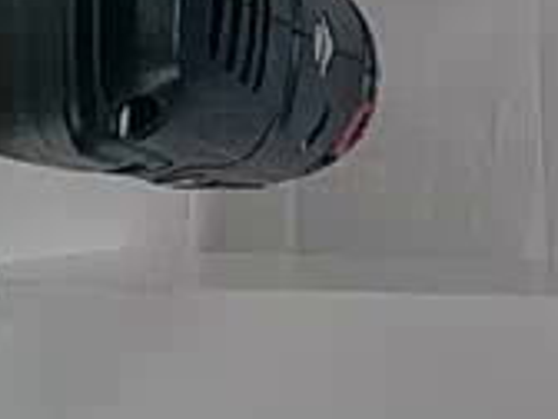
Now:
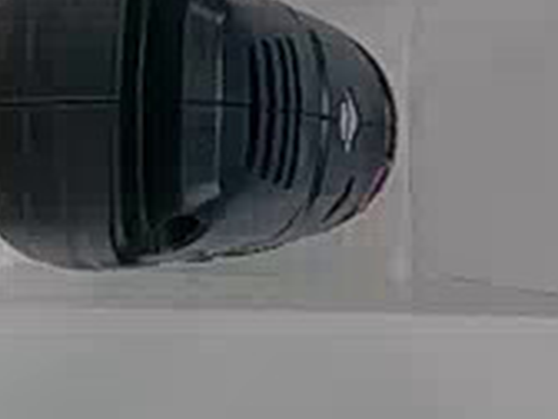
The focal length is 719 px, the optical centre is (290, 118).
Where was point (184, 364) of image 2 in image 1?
[356, 368]
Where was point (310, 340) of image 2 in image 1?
[515, 341]
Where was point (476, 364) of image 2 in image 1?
out of view
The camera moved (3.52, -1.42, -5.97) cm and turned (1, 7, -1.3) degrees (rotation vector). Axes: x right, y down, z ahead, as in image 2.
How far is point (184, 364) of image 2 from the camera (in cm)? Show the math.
Match in image 1: (356, 368)
Lens distortion: small
With the camera's turn undone = (356, 368) rotated by (-1, -7, 1.3) degrees = (262, 382)
Shift in x = 262 − 184 = 78 px
Pixels from centre = 262 − 290 = -28 px
Depth = (focal length × move right − pixels from centre × move ahead) ÷ shift = (719 × 3.52 − (-28) × (-5.97)) ÷ 78 = (2530.88 − 167.16) ÷ 78 = 2363.72 ÷ 78 = 30.3 cm
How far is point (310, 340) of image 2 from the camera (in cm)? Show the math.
Match in image 1: (515, 341)
Lens distortion: small
With the camera's turn undone = (515, 341) rotated by (-1, -7, 1.3) degrees = (418, 352)
Shift in x = 418 − 310 = 108 px
Pixels from centre = 418 − 290 = 128 px
Depth = (focal length × move right − pixels from centre × move ahead) ÷ shift = (719 × 3.52 − 128 × (-5.97)) ÷ 108 = (2530.88 − (-764.16)) ÷ 108 = 3295.04 ÷ 108 = 30.5 cm
